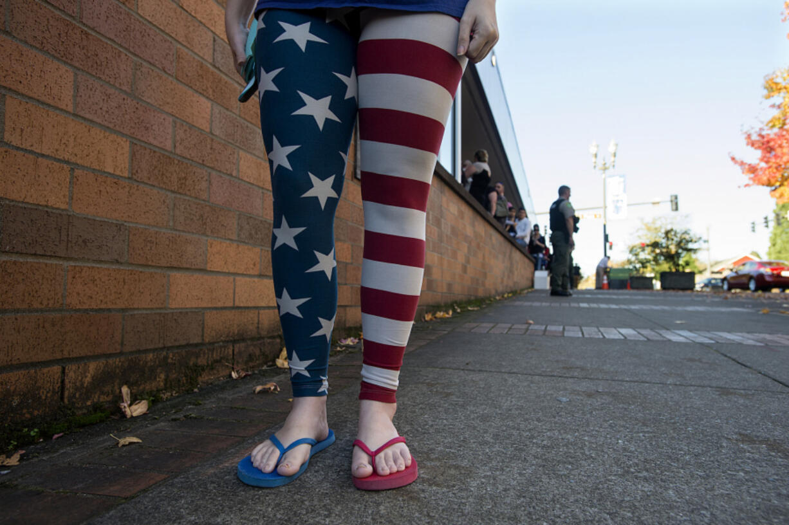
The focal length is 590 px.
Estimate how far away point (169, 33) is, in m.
1.498
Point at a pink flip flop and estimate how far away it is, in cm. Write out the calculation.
Location: (386, 479)
Endpoints: (353, 476), (418, 472)
Size in pixels = sqrt((418 - 353)**2 + (476 - 472)**2) = 65 px
Actual size ~ 9.9 cm
Depth = focal length * actual size / size in pixels = 590 * 9.9 / 65 = 89.9 cm
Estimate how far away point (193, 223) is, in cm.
156.9
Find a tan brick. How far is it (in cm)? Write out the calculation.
Location: (64, 138)
Endpoints: (6, 116), (127, 161)
Size in pixels = sqrt((127 - 6)**2 + (161 - 116)**2) = 129 px
Actual size ~ 26.0 cm
Depth = focal length * actual size / size in pixels = 590 * 26.0 / 129 = 118.9 cm
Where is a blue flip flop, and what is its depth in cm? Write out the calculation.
Location: (273, 475)
Endpoints: (241, 480), (334, 437)
Size in pixels = sqrt((334 - 241)**2 + (480 - 437)**2) = 102 px
Actual size ~ 15.8 cm
Depth = focal length * actual size / size in pixels = 590 * 15.8 / 102 = 91.4 cm
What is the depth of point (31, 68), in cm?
112.5
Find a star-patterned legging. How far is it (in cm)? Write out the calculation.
Location: (318, 165)
Endpoints: (359, 11), (359, 396)
Size in pixels = 396 - 11 = 385 px
Actual size ~ 65.4 cm
Depth = focal length * actual size / size in pixels = 590 * 65.4 / 385 = 100.2 cm
